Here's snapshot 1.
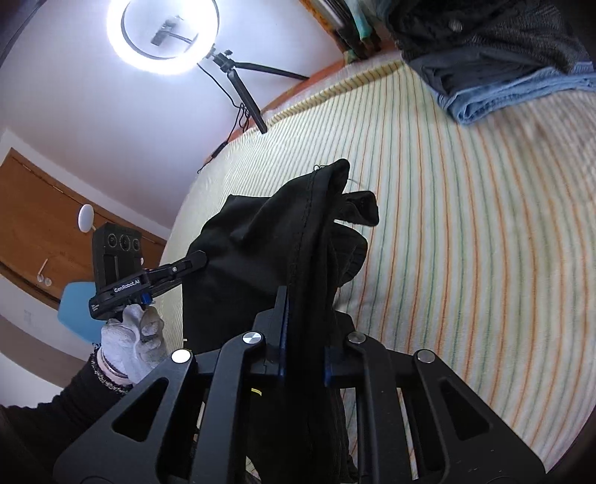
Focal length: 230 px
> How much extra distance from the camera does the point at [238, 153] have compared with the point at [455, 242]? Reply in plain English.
338 millimeters, approximately.
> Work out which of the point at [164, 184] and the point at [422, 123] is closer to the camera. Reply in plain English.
The point at [422, 123] is nearer the lens.
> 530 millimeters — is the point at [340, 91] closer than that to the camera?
yes
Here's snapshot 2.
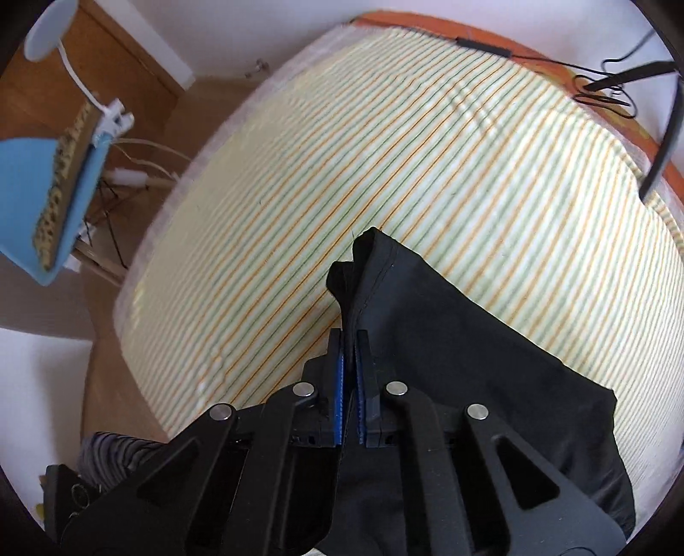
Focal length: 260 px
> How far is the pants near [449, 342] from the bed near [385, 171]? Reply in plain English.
I get 121 millimeters.
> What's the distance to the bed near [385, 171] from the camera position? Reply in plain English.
The bed near [385, 171] sits about 175 millimeters away.
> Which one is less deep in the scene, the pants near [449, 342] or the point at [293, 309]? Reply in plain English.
The pants near [449, 342] is nearer the lens.
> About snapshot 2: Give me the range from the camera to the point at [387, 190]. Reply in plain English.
The point at [387, 190] sits about 172 millimeters away.
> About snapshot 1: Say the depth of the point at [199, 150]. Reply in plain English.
Its depth is about 734 millimeters.
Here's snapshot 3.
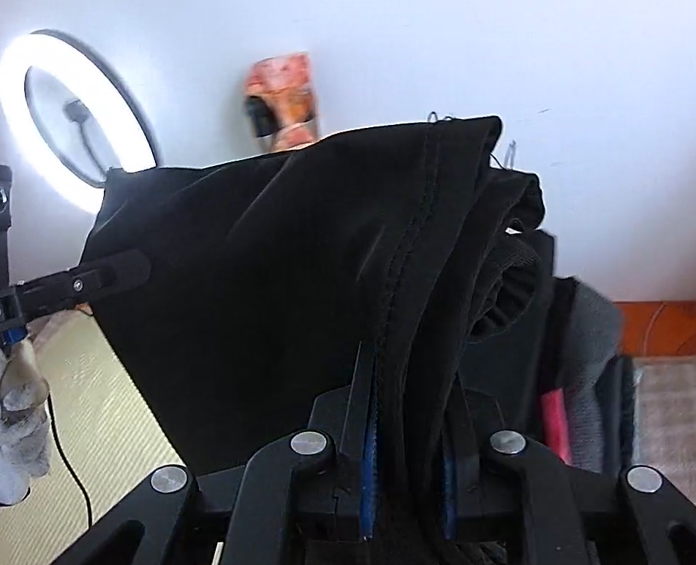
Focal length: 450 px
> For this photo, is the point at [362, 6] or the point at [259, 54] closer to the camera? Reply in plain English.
The point at [362, 6], it seems.
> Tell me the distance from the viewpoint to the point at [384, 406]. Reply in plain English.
The depth is 90 millimeters.
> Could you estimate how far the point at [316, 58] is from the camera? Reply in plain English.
Roughly 366 millimeters from the viewpoint.
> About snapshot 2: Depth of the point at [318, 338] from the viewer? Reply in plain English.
Maybe 165 millimeters.
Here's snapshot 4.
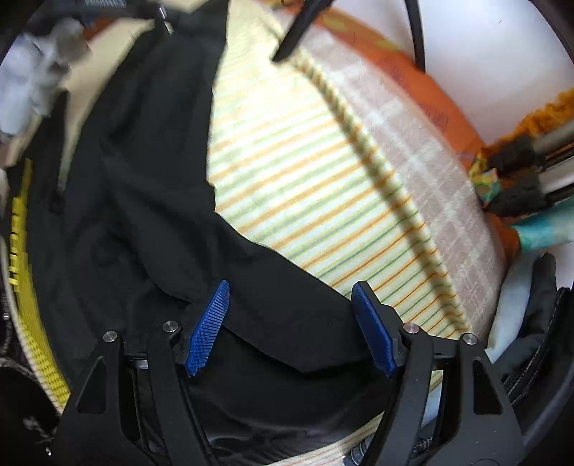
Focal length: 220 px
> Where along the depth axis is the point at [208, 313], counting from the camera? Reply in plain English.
About 83 millimeters from the camera.
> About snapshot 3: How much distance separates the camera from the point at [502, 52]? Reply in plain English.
I'd say 313 millimeters.
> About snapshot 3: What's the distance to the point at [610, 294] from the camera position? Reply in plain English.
Somewhere near 449 millimeters.
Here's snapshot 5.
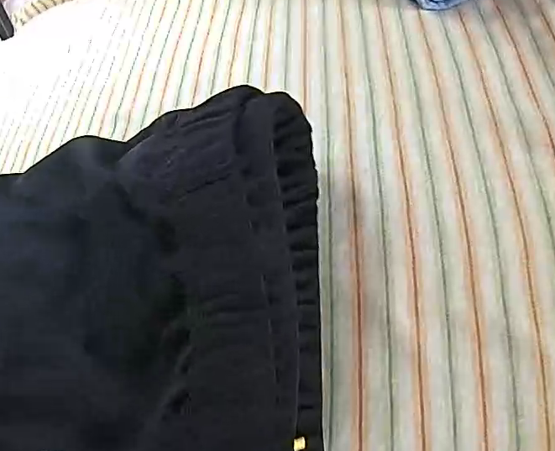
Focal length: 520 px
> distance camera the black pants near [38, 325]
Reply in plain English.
Approximately 170 millimeters.
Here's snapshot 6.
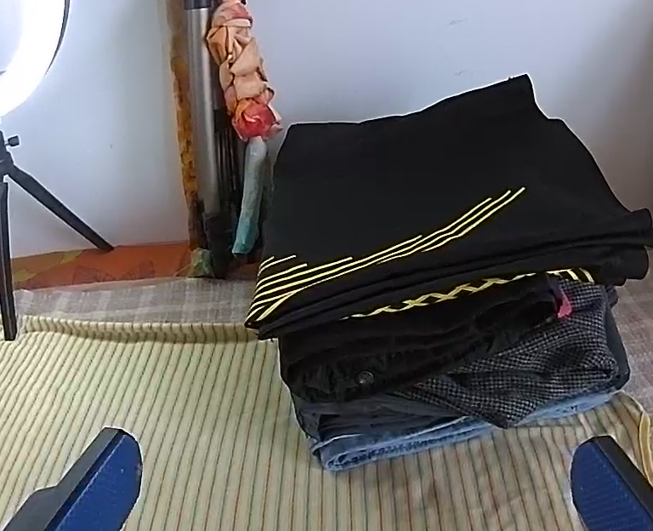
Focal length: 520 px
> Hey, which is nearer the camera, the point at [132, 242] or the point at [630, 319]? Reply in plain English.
Should be the point at [630, 319].
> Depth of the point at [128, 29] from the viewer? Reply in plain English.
Looks like 449 millimeters.
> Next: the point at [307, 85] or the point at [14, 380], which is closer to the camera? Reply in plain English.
The point at [14, 380], by the look of it.
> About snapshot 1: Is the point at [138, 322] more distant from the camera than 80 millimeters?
yes
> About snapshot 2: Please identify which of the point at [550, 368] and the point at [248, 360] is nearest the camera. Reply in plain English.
The point at [550, 368] is nearer the lens.
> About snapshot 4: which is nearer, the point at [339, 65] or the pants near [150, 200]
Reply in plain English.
the pants near [150, 200]
